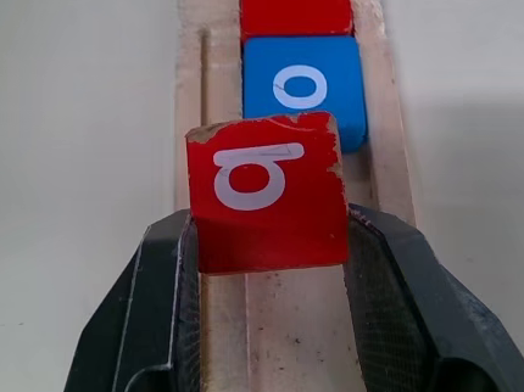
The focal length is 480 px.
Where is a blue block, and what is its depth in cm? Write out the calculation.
Pixel: (293, 74)
Endpoints: (244, 94), (363, 94)
Size in the image = 363 - 244 = 119 px
Real size ≈ 3.1 cm
Distance from the camera = focal length * real size / size in the image = 480 * 3.1 / 119 = 12.5 cm
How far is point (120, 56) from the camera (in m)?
0.146
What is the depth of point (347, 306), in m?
0.113
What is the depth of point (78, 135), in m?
0.138
